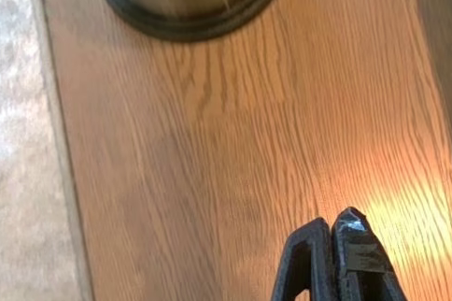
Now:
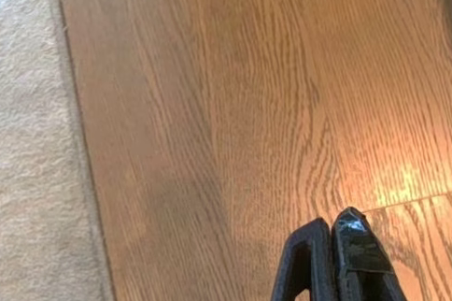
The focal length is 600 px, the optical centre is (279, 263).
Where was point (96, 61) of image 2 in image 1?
[105, 214]
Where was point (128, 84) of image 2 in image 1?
[137, 239]
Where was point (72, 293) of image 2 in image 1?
out of view
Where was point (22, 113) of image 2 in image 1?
[30, 266]
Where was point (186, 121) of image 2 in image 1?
[196, 279]
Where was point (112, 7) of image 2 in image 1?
[122, 159]
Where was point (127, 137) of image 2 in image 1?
[136, 294]
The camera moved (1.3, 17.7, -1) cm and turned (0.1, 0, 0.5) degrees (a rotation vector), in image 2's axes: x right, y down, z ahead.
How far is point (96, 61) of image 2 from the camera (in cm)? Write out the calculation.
Match in image 1: (105, 214)
Lens distortion: small
Without the rotation = (105, 214) rotated by (-0.1, 0, -0.5) degrees = (105, 217)
Disparity in y = 217 - 61 = 156 px
Pixels from centre = 217 - 263 = -46 px
Depth = (focal length · move down - pixels from centre · move ahead) / disparity = (600 · 17.7 - (-46) · (-1)) / 156 = (10620 - 46) / 156 = 10574 / 156 = 67.8 cm
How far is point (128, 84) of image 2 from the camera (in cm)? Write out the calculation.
Match in image 1: (137, 239)
Lens distortion: small
Without the rotation = (137, 239) rotated by (-0.1, 0, -0.5) degrees = (137, 241)
Disparity in y = 241 - 84 = 157 px
Pixels from centre = 241 - 263 = -22 px
Depth = (focal length · move down - pixels from centre · move ahead) / disparity = (600 · 17.7 - (-22) · (-1)) / 157 = (10620 - 22) / 157 = 10598 / 157 = 67.5 cm
